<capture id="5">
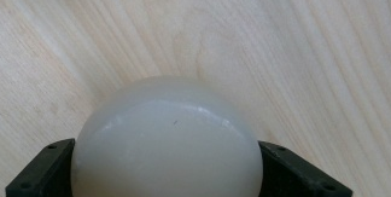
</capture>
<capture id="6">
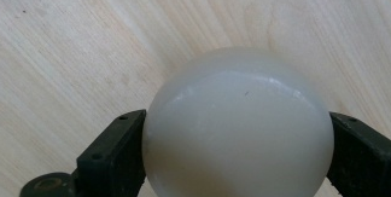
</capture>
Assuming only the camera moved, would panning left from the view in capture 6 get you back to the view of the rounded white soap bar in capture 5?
no
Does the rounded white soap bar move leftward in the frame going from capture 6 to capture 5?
yes
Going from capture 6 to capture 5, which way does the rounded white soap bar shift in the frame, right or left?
left
